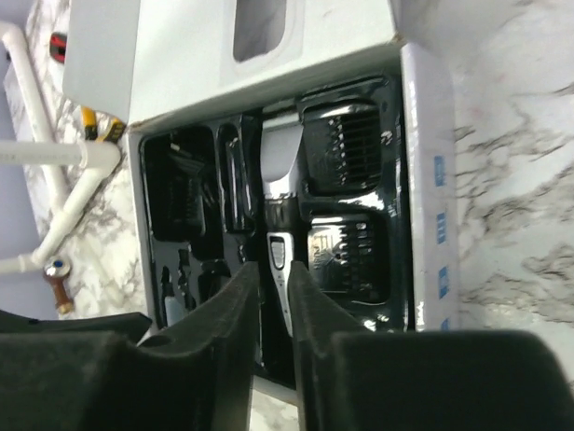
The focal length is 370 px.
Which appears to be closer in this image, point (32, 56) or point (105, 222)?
point (105, 222)

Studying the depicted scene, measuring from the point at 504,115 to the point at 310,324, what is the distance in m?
0.178

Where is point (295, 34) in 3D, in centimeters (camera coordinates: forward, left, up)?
(20.8, -0.5, 10.3)

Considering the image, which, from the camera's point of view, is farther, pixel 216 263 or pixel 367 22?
pixel 216 263

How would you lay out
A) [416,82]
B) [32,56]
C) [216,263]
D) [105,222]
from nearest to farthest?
[416,82] → [216,263] → [105,222] → [32,56]

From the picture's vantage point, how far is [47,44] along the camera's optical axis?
1.967 ft

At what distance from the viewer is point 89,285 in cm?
59.9

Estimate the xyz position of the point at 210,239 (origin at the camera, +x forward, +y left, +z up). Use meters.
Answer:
(0.309, 0.065, -0.020)

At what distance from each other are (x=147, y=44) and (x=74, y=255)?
0.454 meters

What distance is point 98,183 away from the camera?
0.497 m

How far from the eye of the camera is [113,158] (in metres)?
0.464

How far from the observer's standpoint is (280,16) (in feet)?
0.936

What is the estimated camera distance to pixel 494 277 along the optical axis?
0.680ft

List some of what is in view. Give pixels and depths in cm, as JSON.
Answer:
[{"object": "slim black clipper", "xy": [279, 195], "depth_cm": 24.2}]

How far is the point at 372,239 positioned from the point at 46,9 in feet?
2.205

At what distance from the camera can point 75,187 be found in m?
0.516

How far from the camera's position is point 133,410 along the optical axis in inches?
1.44

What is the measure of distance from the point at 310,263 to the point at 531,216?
124 millimetres
